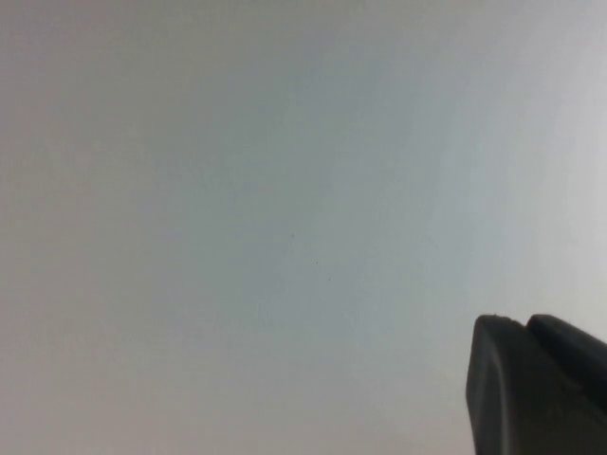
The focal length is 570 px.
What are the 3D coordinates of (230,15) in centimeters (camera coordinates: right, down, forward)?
(-4.6, -15.1, 38.8)

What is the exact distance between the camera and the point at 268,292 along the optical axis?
0.453m

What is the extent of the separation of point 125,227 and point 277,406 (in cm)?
19.4

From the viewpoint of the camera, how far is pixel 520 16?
42.7 centimetres

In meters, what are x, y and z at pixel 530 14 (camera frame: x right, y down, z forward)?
(0.170, -0.167, 0.428)

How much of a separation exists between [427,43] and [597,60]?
13.8 centimetres

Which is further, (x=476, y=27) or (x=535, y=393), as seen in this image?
(x=476, y=27)

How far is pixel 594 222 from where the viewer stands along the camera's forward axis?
49.2 centimetres

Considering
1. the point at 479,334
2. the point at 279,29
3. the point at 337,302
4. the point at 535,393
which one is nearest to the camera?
the point at 535,393

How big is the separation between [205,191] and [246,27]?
11.6 cm

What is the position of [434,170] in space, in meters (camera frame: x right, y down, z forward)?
(0.105, -0.055, 0.450)

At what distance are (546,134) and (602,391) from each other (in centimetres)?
42.3

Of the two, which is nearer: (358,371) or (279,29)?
(279,29)

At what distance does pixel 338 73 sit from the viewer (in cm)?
41.3

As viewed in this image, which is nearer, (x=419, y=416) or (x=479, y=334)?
(x=479, y=334)

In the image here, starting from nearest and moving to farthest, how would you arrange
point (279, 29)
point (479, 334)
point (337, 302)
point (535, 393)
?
point (535, 393)
point (479, 334)
point (279, 29)
point (337, 302)

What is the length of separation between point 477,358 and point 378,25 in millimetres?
348

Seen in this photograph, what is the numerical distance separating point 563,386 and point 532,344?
15 mm

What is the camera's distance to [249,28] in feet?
1.289

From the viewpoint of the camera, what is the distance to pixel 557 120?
0.459m

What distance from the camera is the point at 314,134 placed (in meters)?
0.422

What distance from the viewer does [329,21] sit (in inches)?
15.82

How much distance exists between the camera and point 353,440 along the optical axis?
0.502 m
